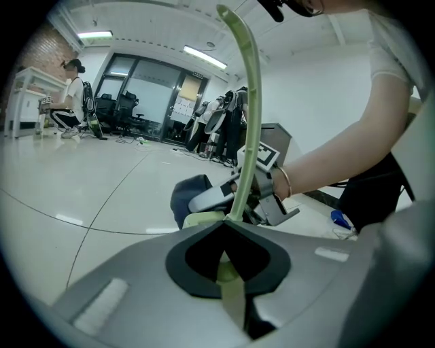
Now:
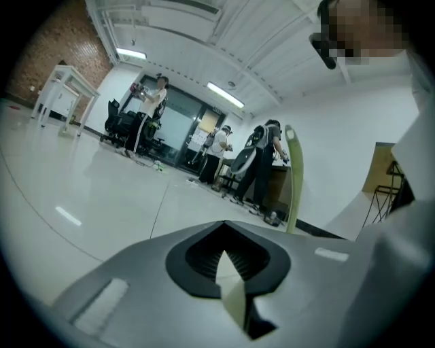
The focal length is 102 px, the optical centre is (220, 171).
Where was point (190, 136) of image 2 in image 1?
[172, 106]
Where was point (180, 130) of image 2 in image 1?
[160, 102]
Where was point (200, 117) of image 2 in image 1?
[180, 85]
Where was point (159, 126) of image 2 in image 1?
[136, 102]
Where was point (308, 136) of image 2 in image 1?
[298, 95]
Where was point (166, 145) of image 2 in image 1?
[147, 120]
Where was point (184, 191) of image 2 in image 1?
[165, 158]
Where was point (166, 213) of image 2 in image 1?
[137, 176]
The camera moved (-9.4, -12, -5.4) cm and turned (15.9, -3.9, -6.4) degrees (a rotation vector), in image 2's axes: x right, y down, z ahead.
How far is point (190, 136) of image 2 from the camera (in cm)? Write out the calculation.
Same point in image 1: (172, 106)
Lens distortion: too large to triangulate
Depth ≈ 330.4 cm
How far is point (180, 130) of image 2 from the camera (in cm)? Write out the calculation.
Same point in image 1: (160, 102)
Lens distortion: too large to triangulate
Depth ≈ 317.1 cm
